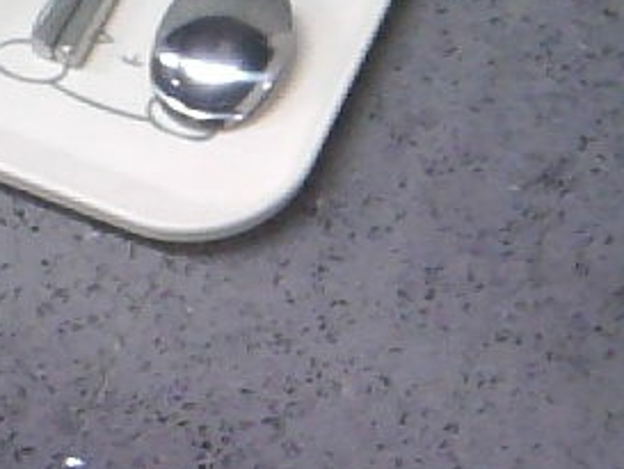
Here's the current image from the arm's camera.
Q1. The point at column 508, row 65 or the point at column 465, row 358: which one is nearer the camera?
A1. point at column 465, row 358

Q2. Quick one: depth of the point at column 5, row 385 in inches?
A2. 10.3

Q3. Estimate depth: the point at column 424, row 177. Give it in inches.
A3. 11.8

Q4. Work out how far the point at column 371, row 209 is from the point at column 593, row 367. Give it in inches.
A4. 2.6

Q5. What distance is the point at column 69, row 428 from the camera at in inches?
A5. 10.1

